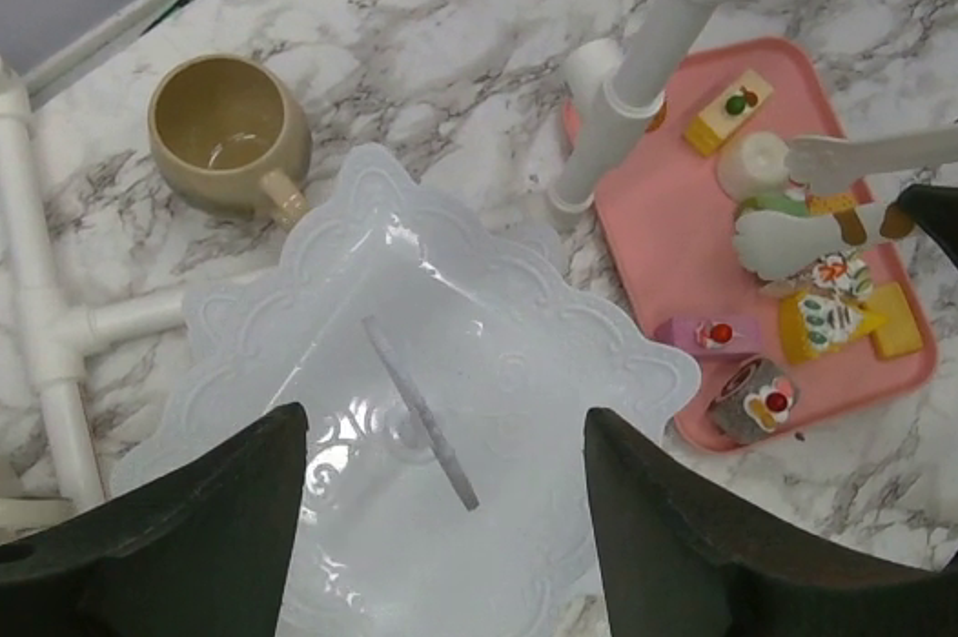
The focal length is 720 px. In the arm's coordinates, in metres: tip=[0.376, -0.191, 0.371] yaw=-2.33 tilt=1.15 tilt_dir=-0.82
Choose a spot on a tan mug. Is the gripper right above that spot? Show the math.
Tan mug: at (228, 128)
Going straight down, the gripper lands at: (422, 466)
Gap right in the picture ≈ -0.129 m
Gap up in the picture ≈ 0.248 m
Picture right, in the arm's axes = (cos(yaw), sin(yaw)) = (cos(-2.33), sin(-2.33)) = (-0.688, -0.725)
Picture up, in the arm's axes = (-sin(yaw), cos(yaw)) = (0.725, -0.688)
Move = gap right × picture right + gap up × picture up = -0.129 × (-0.688, -0.725) + 0.248 × (0.725, -0.688) = (0.269, -0.077) m
New position = tip + move = (0.376, -0.191) + (0.269, -0.077) = (0.645, -0.268) m
Distance to move = √(0.269² + (-0.077)²) = 0.280 m
Lined up (within 0.02 m)? 0.280 ≥ 0.02, so no
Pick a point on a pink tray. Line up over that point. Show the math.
Pink tray: at (665, 213)
Going straight down, the gripper lands at: (422, 466)
Gap right in the picture ≈ 0.195 m
Gap up in the picture ≈ 0.214 m
Picture right, in the arm's axes = (cos(yaw), sin(yaw)) = (cos(-2.33), sin(-2.33)) = (-0.688, -0.725)
Picture up, in the arm's axes = (-sin(yaw), cos(yaw)) = (0.725, -0.688)
Move = gap right × picture right + gap up × picture up = 0.195 × (-0.688, -0.725) + 0.214 × (0.725, -0.688) = (0.021, -0.289) m
New position = tip + move = (0.376, -0.191) + (0.021, -0.289) = (0.397, -0.480) m
Distance to move = √(0.021² + (-0.289)²) = 0.290 m
Lined up before moving (within 0.02 m)? 0.290 ≥ 0.02, so no
